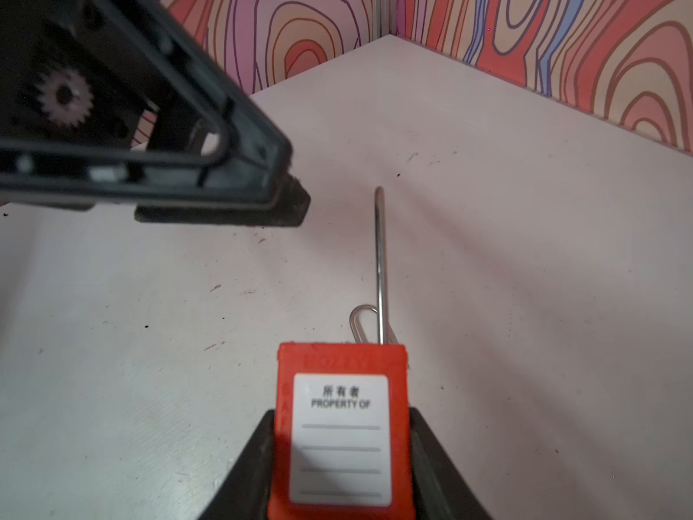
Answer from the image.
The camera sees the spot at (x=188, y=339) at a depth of 25 centimetres.
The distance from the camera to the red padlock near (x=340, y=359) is 8 centimetres.
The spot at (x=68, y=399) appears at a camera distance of 23 centimetres.
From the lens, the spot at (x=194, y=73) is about 6 centimetres away.
